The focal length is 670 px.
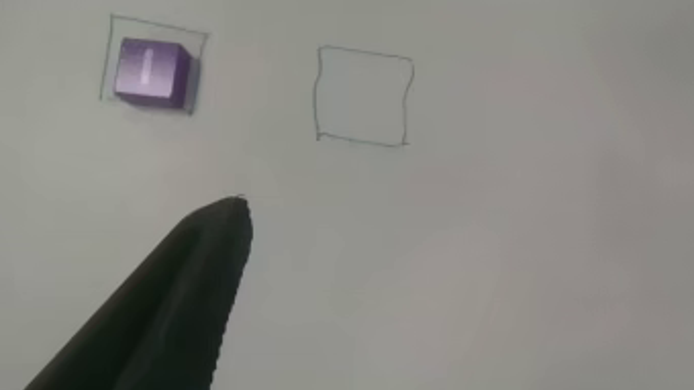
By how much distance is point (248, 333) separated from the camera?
13.33 inches

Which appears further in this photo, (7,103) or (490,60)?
(7,103)

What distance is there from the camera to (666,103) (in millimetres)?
331

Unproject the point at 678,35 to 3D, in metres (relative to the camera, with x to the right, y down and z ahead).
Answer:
(0.175, -0.085, 0.336)

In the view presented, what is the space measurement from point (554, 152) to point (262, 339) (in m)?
0.18

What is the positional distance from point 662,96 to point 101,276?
0.30 metres

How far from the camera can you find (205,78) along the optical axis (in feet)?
1.19

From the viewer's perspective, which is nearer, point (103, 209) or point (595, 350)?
point (595, 350)

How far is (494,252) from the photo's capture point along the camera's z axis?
0.33 metres

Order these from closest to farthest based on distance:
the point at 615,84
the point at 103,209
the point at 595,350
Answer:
the point at 595,350
the point at 615,84
the point at 103,209

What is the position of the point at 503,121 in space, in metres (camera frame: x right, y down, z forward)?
(0.081, -0.038, 0.340)

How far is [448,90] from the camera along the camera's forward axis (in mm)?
347

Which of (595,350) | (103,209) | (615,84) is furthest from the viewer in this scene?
(103,209)

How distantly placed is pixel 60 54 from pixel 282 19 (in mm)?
117

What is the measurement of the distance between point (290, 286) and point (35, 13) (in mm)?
197

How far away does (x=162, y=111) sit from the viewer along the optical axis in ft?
1.19

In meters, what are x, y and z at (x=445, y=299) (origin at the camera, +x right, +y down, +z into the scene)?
(0.050, 0.052, 0.329)

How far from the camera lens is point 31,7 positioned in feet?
1.25

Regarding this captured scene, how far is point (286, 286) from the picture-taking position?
340 mm

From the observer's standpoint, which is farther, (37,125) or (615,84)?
(37,125)

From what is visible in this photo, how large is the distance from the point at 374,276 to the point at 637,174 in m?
0.14

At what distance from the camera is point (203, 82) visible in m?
0.36

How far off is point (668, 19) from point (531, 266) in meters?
0.15
